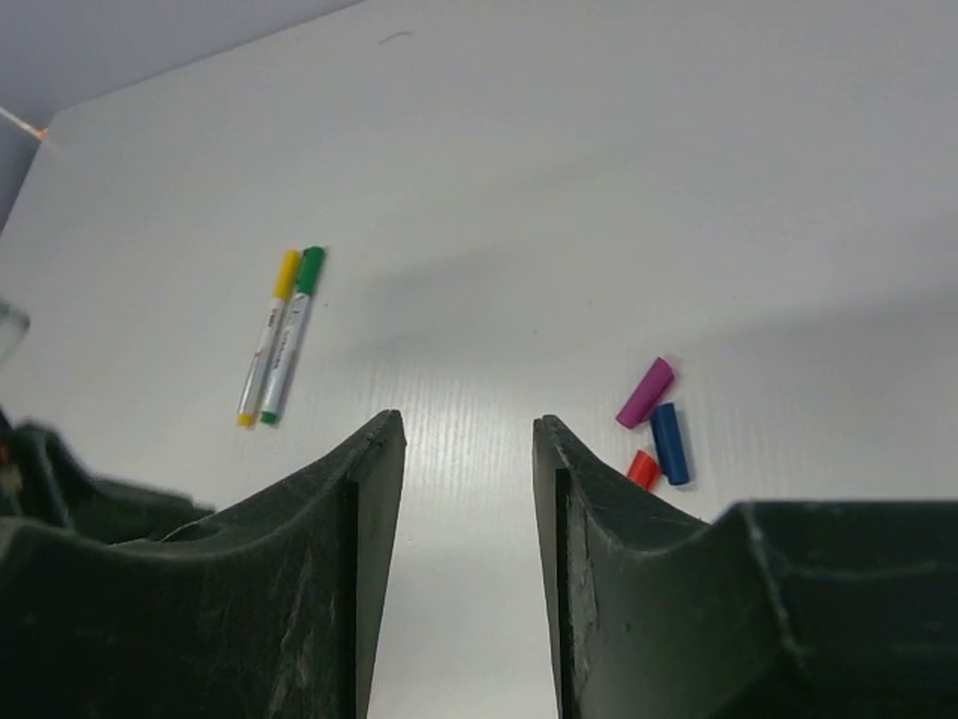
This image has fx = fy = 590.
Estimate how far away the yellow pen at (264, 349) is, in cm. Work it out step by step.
Actual span ~ 14.0 cm
Edge pixels: (242, 426), (294, 251)
Span in the image = sqrt((294 - 242)**2 + (426 - 251)**2) = 183 px
Depth = focal length * actual span / span in the image = 590 * 14.0 / 183 = 45.1 cm
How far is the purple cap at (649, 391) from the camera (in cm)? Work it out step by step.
Actual span ~ 4.1 cm
Edge pixels: (625, 427), (668, 364)
Span in the image = sqrt((668 - 625)**2 + (427 - 364)**2) = 76 px
Depth = focal length * actual span / span in the image = 590 * 4.1 / 76 = 31.8 cm
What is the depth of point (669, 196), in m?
0.367
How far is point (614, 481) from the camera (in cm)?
9.7
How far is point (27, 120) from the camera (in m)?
0.740
